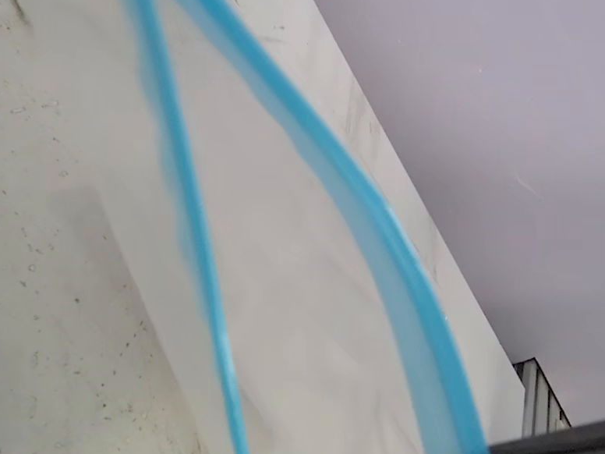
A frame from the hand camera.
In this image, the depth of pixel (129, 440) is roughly 7.2 in.
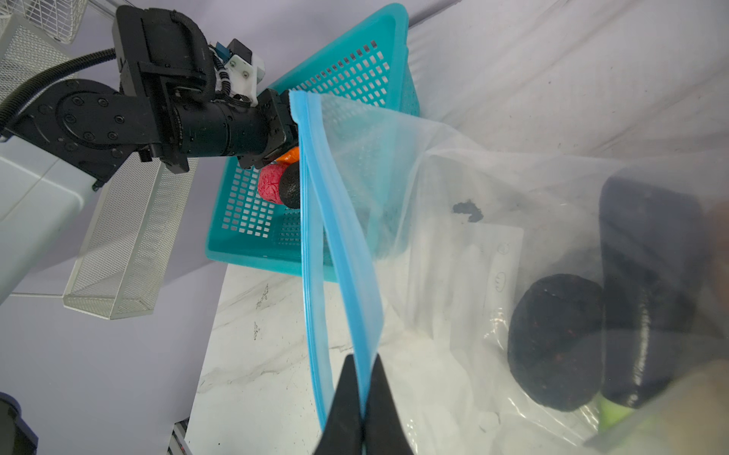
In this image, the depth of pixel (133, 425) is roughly 19.9 in.
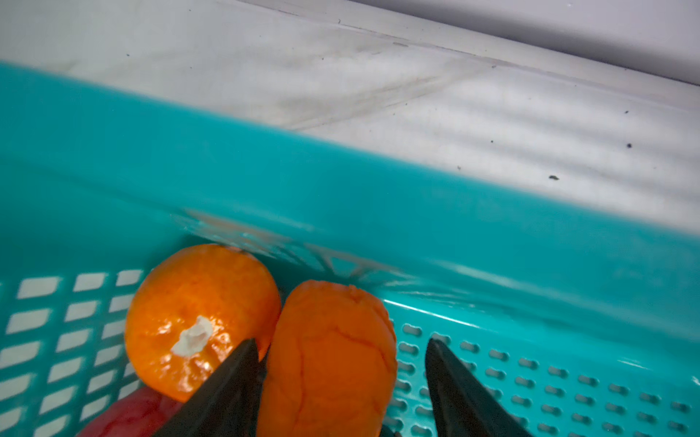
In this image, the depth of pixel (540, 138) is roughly 5.4 in.
